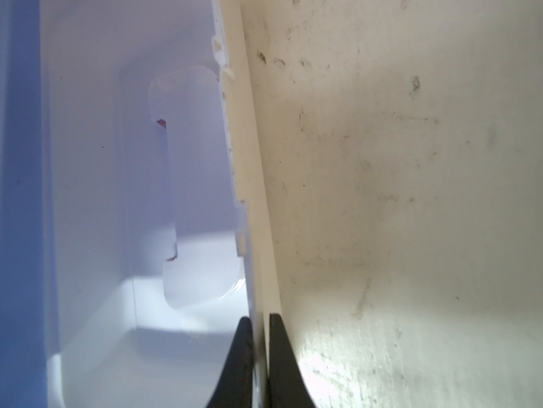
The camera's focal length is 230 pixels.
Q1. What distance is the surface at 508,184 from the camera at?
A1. around 10.6 cm

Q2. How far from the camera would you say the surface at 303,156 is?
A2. around 13.8 cm

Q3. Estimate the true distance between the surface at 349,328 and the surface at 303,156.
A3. around 9.3 cm

